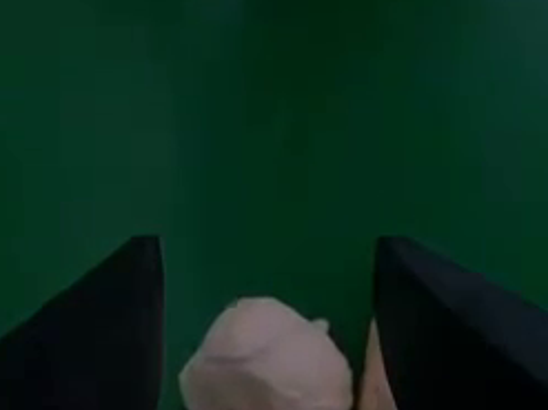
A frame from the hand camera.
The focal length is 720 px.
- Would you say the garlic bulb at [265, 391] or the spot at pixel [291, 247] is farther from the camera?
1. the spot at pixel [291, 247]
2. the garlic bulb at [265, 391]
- 1. the spot at pixel [291, 247]
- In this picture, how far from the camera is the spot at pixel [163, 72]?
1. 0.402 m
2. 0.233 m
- 2. 0.233 m
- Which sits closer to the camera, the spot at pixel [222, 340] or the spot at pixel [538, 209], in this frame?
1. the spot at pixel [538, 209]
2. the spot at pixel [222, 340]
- 2. the spot at pixel [222, 340]
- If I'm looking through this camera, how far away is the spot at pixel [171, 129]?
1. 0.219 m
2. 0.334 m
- 1. 0.219 m
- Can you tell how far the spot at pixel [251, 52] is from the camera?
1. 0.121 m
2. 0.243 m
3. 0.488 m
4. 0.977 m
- 2. 0.243 m
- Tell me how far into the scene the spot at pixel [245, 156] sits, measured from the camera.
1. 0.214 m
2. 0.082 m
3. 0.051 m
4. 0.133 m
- 1. 0.214 m
